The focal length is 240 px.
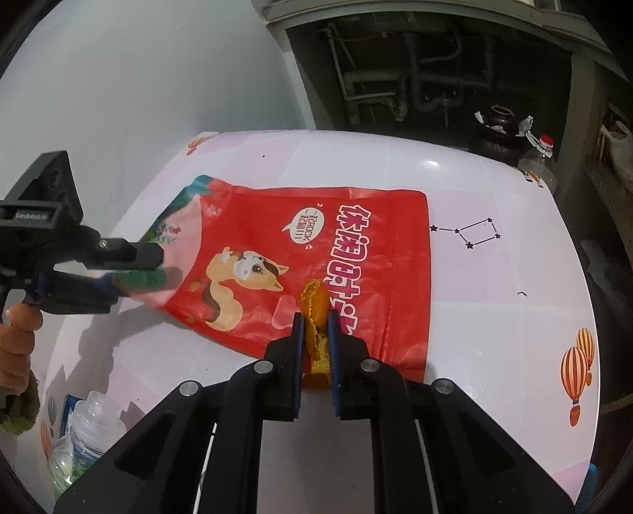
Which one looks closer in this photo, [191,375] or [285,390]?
[285,390]

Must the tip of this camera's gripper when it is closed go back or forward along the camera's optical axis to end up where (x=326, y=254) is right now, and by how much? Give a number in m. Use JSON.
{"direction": "forward", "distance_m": 0.024}

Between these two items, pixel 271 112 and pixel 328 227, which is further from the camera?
pixel 271 112

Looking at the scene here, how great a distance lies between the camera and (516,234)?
0.126 meters

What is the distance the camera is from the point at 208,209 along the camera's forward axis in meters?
0.197

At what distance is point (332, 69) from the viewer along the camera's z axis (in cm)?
93.2

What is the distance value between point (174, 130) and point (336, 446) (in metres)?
0.563

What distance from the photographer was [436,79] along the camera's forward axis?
74.2cm

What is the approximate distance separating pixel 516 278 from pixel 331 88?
1211mm

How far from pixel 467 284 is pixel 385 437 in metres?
0.107

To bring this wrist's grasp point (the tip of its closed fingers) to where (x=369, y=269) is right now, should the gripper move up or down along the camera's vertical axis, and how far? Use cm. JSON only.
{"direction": "up", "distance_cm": 3.2}

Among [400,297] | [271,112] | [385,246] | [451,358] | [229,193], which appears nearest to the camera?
[451,358]

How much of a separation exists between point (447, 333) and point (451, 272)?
38mm

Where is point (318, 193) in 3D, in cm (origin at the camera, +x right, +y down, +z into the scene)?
(0.4, -5.5, 19.1)

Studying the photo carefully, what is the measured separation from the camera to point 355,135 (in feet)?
0.813

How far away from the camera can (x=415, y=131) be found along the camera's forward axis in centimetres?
107.3

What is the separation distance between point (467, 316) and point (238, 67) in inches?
29.92

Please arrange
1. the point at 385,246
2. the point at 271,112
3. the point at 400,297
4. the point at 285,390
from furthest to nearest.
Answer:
1. the point at 271,112
2. the point at 385,246
3. the point at 400,297
4. the point at 285,390

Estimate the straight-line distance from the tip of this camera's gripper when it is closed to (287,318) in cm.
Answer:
1.7

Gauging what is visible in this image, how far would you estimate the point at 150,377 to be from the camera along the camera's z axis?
0.133 meters

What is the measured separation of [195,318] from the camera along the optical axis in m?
0.144

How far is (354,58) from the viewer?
0.925 meters

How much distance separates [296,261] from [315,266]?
0.044 feet

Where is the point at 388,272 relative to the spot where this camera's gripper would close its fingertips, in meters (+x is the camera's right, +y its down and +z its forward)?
(0.042, -0.030, 0.008)

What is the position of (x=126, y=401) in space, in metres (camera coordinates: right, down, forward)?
(-0.145, 0.109, 0.123)

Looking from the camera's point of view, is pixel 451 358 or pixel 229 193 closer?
pixel 451 358

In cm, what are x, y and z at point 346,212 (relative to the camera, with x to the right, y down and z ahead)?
(2.4, -3.5, 17.1)
